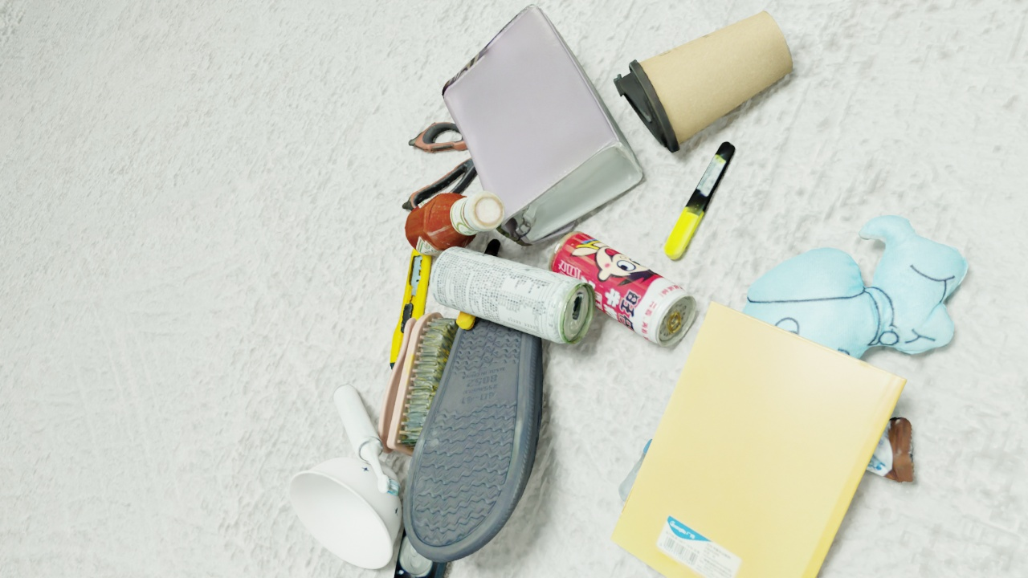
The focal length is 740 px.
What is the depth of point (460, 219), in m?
0.691
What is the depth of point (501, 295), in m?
0.631
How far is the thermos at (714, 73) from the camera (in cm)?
67.4
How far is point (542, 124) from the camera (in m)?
0.690
